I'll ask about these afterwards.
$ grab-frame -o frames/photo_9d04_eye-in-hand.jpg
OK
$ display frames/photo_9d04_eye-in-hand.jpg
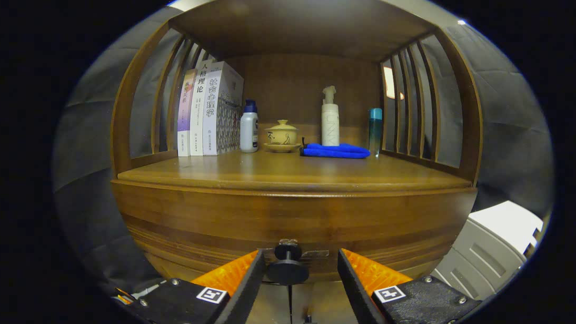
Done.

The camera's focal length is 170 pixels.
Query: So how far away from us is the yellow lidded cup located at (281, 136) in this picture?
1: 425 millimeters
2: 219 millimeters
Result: 1: 425 millimeters
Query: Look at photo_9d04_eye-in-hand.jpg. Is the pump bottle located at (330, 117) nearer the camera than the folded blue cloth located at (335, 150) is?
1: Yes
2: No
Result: 2: No
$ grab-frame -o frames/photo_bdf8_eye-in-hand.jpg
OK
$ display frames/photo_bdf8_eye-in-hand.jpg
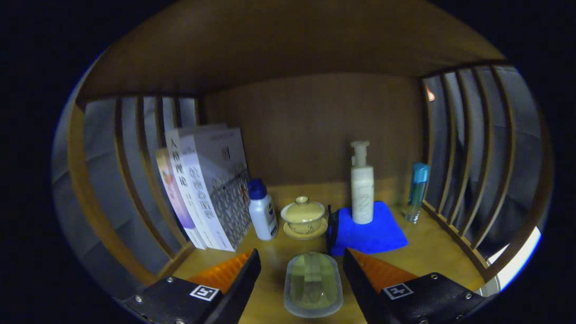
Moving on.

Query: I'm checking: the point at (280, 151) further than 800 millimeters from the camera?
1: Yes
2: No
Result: 2: No
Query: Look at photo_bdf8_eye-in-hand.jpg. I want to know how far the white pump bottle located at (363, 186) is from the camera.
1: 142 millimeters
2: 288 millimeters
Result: 2: 288 millimeters
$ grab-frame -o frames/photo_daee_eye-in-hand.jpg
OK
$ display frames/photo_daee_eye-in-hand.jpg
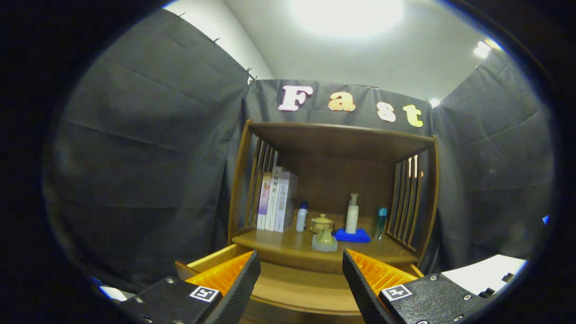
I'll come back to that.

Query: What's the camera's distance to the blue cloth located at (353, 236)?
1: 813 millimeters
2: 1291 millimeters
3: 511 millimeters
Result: 3: 511 millimeters
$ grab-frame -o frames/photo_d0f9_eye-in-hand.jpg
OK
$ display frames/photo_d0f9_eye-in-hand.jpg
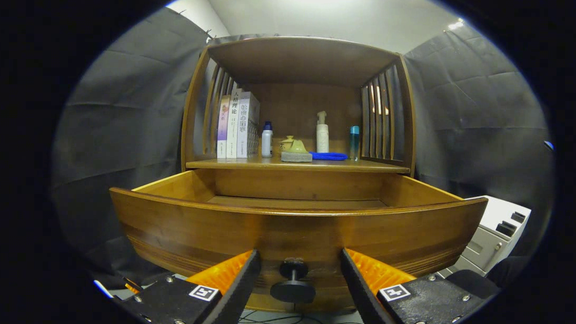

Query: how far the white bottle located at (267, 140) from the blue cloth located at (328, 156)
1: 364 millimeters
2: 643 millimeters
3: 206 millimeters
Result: 3: 206 millimeters
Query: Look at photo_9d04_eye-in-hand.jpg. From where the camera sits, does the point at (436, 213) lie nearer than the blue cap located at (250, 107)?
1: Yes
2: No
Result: 1: Yes
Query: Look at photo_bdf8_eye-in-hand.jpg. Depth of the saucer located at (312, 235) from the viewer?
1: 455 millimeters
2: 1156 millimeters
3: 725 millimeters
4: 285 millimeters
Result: 4: 285 millimeters
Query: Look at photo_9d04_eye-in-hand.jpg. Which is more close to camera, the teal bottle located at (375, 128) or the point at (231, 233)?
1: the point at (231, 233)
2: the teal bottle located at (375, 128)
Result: 1: the point at (231, 233)
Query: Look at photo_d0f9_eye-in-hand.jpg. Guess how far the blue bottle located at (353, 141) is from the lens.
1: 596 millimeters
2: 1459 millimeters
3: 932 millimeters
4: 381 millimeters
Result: 1: 596 millimeters
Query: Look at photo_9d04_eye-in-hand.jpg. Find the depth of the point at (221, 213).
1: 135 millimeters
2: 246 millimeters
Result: 1: 135 millimeters
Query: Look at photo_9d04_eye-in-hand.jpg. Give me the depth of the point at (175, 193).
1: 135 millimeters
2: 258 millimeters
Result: 1: 135 millimeters
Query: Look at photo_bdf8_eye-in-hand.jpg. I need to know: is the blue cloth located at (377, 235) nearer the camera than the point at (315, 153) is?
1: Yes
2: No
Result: 1: Yes
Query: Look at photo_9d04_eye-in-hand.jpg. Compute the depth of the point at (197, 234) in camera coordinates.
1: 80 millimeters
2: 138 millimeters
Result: 2: 138 millimeters
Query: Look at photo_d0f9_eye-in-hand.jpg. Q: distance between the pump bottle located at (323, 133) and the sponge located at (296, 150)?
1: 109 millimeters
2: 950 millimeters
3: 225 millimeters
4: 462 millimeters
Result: 3: 225 millimeters
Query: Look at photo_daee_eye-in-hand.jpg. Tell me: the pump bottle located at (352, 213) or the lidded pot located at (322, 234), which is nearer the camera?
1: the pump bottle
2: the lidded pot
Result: 2: the lidded pot
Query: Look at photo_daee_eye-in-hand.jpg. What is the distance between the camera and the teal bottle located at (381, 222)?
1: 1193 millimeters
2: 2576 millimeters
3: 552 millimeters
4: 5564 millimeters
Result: 3: 552 millimeters
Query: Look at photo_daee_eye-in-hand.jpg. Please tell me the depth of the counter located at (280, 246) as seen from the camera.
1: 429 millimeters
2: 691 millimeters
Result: 1: 429 millimeters
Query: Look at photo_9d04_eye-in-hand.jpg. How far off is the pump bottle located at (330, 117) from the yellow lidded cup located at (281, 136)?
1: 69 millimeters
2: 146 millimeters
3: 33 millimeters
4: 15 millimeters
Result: 2: 146 millimeters
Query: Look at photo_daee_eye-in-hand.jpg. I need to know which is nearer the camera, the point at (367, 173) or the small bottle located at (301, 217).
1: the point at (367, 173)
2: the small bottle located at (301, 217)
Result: 2: the small bottle located at (301, 217)
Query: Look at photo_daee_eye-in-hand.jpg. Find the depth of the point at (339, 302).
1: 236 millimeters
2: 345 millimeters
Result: 1: 236 millimeters
